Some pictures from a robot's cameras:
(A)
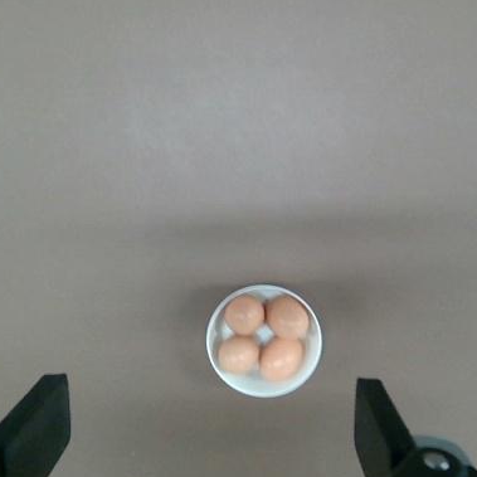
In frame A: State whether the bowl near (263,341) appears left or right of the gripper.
right

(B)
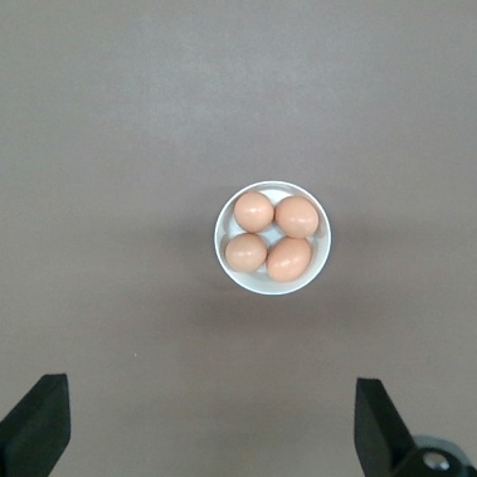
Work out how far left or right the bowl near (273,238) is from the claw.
right: 4.1 centimetres

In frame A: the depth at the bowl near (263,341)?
53.4 centimetres

